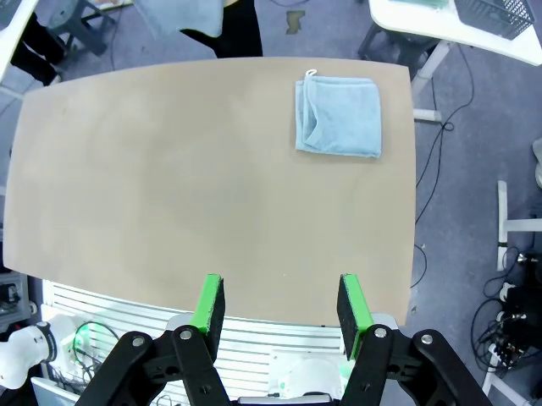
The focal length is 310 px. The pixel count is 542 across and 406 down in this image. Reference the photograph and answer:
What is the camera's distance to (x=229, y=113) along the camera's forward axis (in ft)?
2.19

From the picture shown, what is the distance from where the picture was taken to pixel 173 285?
0.66 m

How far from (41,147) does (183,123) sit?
499mm

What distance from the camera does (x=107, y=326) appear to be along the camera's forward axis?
0.81 meters

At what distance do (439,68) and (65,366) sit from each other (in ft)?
7.35

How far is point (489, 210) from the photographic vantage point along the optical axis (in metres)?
1.40

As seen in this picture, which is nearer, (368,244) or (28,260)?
(368,244)

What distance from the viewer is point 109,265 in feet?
2.22

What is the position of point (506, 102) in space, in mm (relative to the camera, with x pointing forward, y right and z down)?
(1411, 1439, -657)

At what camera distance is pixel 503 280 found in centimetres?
136.8

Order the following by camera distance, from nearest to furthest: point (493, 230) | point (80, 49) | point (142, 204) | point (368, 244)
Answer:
point (368, 244), point (142, 204), point (493, 230), point (80, 49)

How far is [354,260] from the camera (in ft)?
2.02

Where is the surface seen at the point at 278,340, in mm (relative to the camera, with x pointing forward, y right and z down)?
(756, 14, 344)

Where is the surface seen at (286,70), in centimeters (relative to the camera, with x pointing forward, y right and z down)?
(66.2, 3.2, -32.2)

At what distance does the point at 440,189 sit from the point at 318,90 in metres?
1.14

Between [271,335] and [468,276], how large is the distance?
1.24m

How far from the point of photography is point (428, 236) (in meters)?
1.44

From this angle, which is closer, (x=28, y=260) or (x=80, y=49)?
(x=28, y=260)

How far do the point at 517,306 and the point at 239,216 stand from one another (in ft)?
4.92

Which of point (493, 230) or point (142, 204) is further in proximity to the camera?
point (493, 230)

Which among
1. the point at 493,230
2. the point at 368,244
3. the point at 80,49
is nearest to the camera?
the point at 368,244

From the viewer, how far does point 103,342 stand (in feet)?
2.66

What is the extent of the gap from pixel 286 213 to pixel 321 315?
230 millimetres
